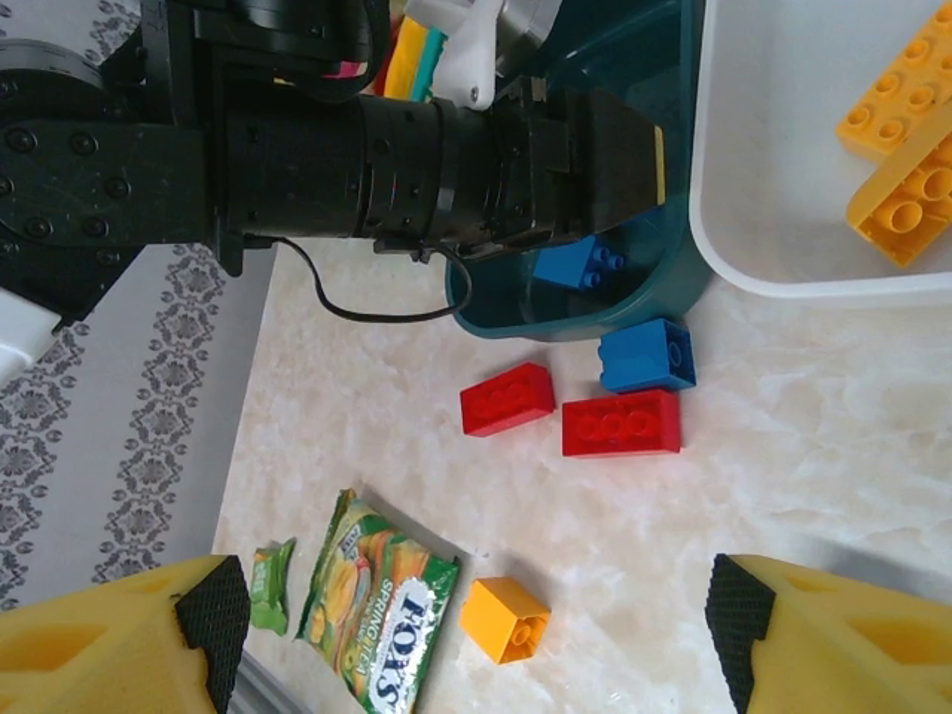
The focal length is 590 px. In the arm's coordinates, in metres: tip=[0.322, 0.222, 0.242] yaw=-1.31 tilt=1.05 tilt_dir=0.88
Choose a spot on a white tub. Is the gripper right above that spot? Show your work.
White tub: pixel (744, 165)
Where the gripper would land: (860, 569)
Error right in the picture ≈ -0.005 m
Error up in the picture ≈ 0.187 m
Picture right, in the arm's axes = (cos(yaw), sin(yaw)) = (cos(-1.31), sin(-1.31)) = (0.258, -0.966)
Picture up, in the arm's axes = (-sin(yaw), cos(yaw)) = (0.966, 0.258)
Move = error right * picture right + error up * picture up = -0.005 * (0.258, -0.966) + 0.187 * (0.966, 0.258) = (0.179, 0.053) m
Target = tip + move = (0.322, 0.222) + (0.179, 0.053) = (0.501, 0.275) m
Distance to move = sqrt(0.179^2 + 0.053^2) = 0.187 m
Lined up (within 0.02 m)? 0.187 >= 0.02, so no
